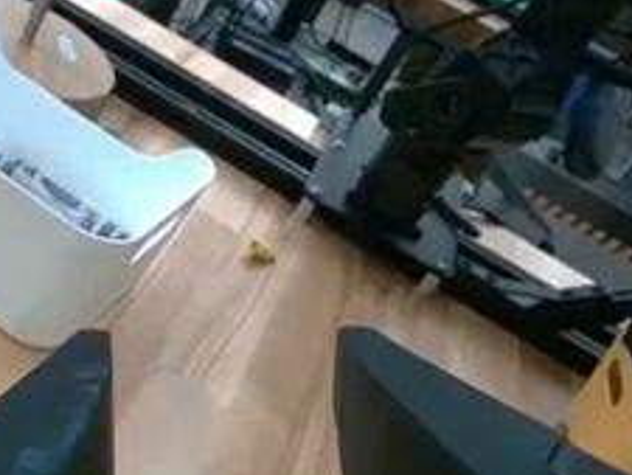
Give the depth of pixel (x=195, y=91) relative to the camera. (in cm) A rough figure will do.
roughly 75 cm

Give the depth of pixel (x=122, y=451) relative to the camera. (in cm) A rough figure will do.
roughly 42 cm

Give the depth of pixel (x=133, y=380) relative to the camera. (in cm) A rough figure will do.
roughly 46 cm

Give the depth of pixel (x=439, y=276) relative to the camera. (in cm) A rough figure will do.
roughly 70 cm

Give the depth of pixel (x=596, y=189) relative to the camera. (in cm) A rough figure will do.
roughly 376 cm

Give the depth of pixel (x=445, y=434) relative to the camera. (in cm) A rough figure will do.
roughly 8 cm

